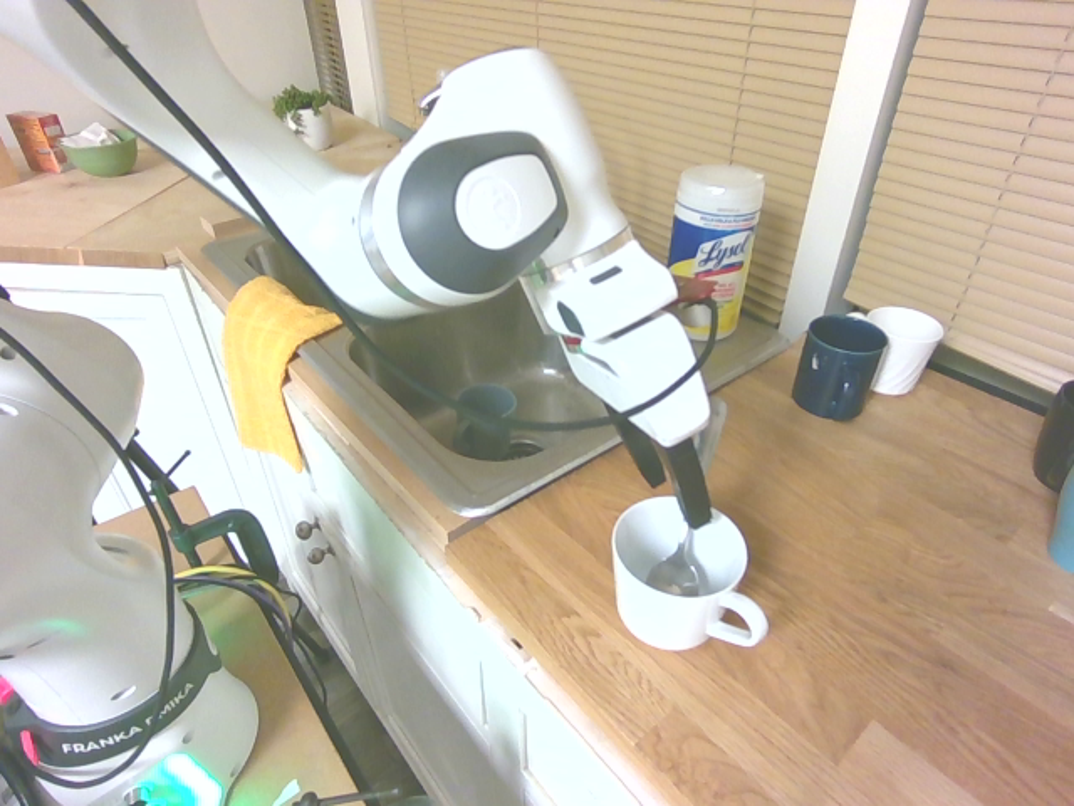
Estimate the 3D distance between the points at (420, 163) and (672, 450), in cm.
24.4
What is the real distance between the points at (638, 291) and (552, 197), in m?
0.074
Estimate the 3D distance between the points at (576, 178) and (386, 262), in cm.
13.1
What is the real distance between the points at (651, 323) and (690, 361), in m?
0.033
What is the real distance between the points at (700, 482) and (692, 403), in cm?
9.0
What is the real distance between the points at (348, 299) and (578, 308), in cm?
15.2
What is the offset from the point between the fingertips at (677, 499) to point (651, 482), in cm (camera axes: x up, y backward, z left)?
0.9, -3.7, 1.4
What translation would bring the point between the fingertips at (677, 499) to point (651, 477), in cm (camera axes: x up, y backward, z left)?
1.3, -3.6, 1.4
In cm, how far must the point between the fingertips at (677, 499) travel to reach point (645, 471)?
4.3
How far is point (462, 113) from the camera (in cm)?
37.2
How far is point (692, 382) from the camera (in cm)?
39.9
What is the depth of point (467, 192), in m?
0.342
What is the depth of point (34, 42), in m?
0.287
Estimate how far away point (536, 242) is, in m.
0.372
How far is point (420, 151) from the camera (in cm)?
34.6
